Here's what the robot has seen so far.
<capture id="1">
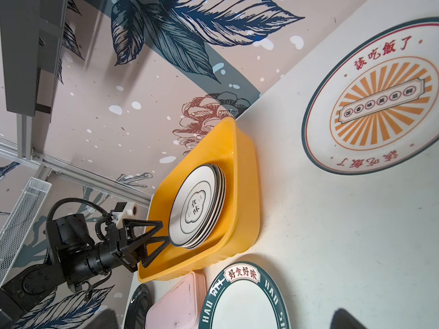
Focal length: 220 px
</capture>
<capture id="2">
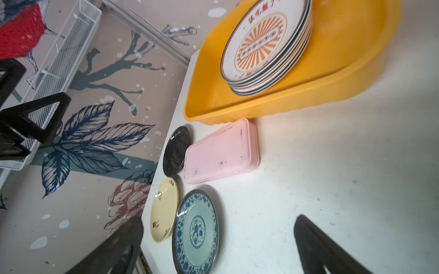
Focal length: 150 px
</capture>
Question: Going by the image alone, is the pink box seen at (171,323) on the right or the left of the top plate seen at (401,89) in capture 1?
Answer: left

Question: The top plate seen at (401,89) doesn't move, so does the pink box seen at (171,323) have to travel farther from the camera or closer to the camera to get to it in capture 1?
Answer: closer

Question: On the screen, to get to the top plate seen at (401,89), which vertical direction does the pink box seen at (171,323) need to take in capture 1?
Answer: up

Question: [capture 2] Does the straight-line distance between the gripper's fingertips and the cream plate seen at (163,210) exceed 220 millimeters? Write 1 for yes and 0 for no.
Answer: 1

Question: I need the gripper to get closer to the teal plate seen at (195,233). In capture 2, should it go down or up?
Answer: down

